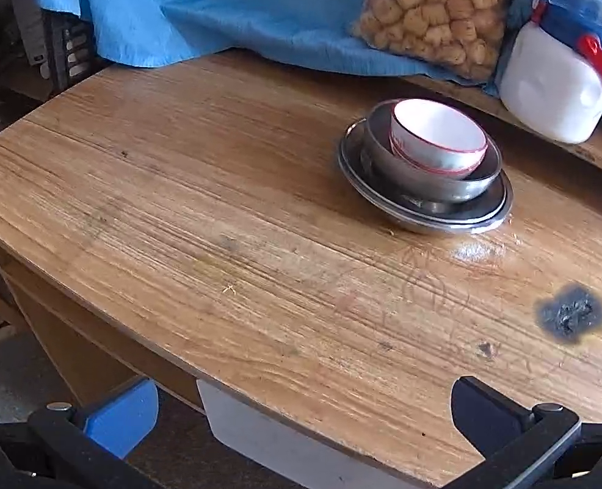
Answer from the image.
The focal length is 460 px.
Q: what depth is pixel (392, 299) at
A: 0.328 meters
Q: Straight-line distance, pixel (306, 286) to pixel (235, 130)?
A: 0.207 meters
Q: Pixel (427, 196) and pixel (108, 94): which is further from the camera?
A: pixel (108, 94)
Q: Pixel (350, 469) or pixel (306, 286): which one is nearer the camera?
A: pixel (350, 469)
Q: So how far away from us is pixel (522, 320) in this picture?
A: 0.327 meters
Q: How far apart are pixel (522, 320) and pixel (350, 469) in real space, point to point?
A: 0.177 meters
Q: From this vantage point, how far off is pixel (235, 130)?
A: 0.455 meters
